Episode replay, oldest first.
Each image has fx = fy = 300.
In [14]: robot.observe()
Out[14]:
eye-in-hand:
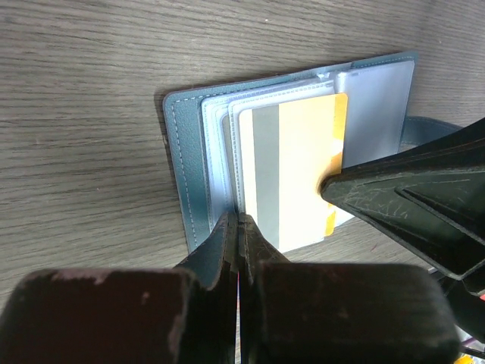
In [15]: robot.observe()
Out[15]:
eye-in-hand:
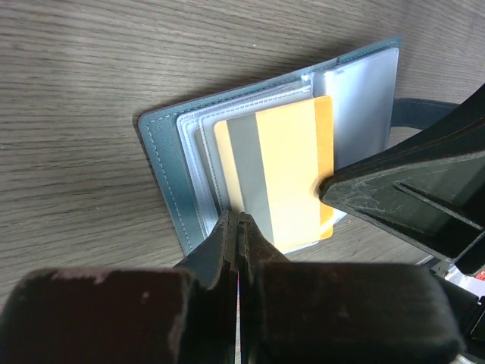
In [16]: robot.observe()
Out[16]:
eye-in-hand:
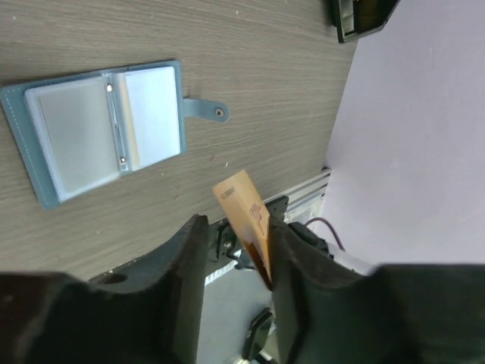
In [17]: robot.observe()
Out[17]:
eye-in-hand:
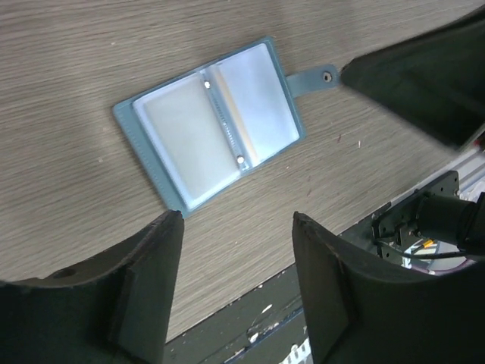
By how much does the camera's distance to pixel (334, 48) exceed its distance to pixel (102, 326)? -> Pixel (334, 48) sits 25 cm further back.
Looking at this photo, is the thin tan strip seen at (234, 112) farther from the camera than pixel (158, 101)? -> Yes.
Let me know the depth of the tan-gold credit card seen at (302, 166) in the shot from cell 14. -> Maybe 15 cm.
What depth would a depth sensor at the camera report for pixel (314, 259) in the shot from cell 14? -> I'd say 22 cm.
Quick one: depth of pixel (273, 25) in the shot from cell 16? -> 39 cm.
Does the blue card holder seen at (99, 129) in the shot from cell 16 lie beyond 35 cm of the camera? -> No.
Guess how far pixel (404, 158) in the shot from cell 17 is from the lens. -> Approximately 41 cm.
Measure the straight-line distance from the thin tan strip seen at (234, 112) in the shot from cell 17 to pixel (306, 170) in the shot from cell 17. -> I get 11 cm.
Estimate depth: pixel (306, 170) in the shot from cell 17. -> 32 cm or so.
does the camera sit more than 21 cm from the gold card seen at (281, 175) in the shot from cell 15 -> No.
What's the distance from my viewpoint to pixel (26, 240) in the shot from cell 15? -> I'd say 11 cm.
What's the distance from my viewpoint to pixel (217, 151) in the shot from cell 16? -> Around 41 cm.
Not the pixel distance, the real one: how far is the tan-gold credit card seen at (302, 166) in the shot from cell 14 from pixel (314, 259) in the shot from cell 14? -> Roughly 9 cm in a straight line.
